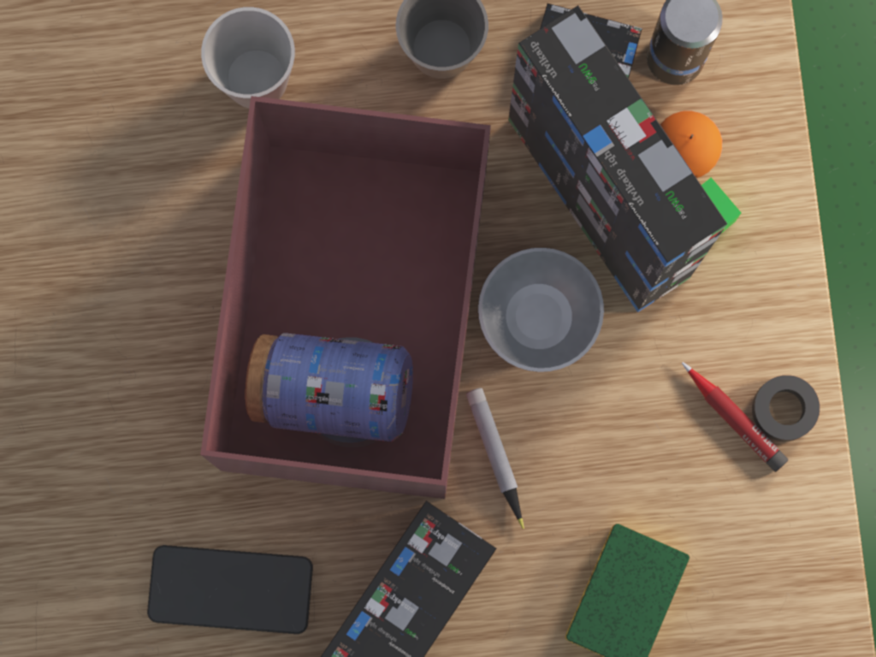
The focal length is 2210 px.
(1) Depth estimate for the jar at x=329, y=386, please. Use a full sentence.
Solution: The image puts the jar at x=329, y=386 at a depth of 1.82m.
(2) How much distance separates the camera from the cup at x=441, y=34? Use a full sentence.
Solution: The estimated depth of the cup at x=441, y=34 from the camera is 2.00m.
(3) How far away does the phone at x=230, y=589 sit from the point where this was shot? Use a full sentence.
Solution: The depth at the phone at x=230, y=589 is 1.93m.
